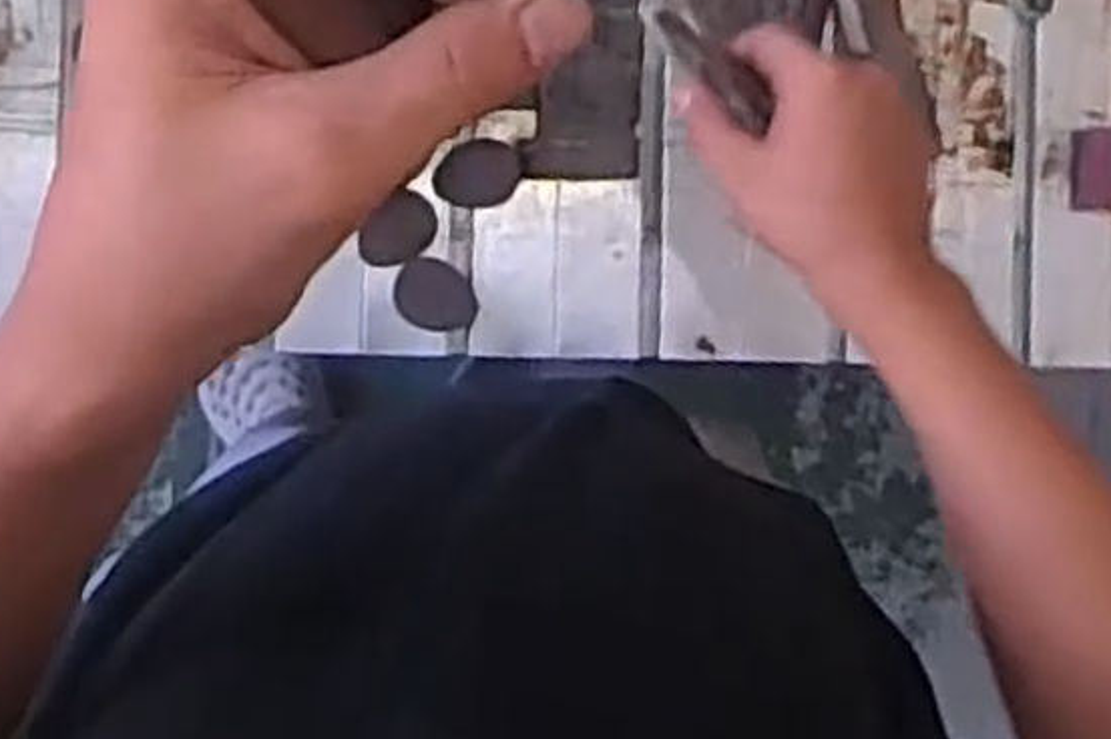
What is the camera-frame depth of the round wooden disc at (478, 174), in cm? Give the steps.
Edge pixels: (431, 176), (524, 176)
Actual size across the view ≈ 4.8 cm
Apparent size = 524 - 431 = 93 px
Focal length ≈ 1500 px
Distance = focal length × actual size / apparent size = 1500 × 4.8 / 93 = 77.4 cm
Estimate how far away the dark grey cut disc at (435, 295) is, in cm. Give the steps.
Edge pixels: (392, 295), (476, 296)
Actual size across the view ≈ 4.3 cm
Apparent size = √((476 - 392)² + (296 - 295)²) = 84 px
Distance = focal length × actual size / apparent size = 1500 × 4.3 / 84 = 76.8 cm
